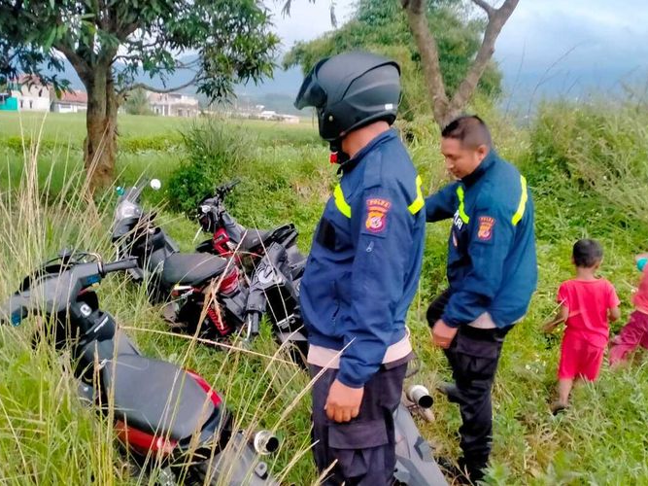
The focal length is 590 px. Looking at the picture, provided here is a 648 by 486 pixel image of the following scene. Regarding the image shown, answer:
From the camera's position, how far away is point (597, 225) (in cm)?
556

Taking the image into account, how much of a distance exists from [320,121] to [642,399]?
90.6 inches

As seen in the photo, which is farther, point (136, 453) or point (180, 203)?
point (180, 203)

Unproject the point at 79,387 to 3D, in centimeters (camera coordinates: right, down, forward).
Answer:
(-83, 49, 199)

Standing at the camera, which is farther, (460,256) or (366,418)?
(460,256)

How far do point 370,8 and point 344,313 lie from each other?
2052cm

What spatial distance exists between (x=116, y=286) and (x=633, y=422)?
115 inches

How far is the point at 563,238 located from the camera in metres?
5.50

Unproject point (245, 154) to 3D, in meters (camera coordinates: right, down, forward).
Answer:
(-1.01, -1.14, 7.55)

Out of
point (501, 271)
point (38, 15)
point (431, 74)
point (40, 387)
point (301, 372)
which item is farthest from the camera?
point (431, 74)

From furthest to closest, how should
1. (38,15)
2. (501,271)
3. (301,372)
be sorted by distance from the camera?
(38,15) → (301,372) → (501,271)

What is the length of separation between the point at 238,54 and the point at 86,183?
12.2 ft

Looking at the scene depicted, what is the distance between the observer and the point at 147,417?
1.82 metres

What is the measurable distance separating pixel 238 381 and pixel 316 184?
4.64 meters

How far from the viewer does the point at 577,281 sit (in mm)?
3213

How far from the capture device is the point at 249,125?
26.3 ft

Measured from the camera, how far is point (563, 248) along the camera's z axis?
17.2 ft

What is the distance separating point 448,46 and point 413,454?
712 inches

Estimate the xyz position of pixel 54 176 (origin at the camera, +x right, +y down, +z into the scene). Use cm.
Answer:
(-321, -79, 700)

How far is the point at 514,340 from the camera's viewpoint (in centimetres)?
378

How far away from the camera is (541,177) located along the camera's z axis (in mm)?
6334

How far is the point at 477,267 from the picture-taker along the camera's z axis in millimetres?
2334

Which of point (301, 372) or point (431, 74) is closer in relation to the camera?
point (301, 372)
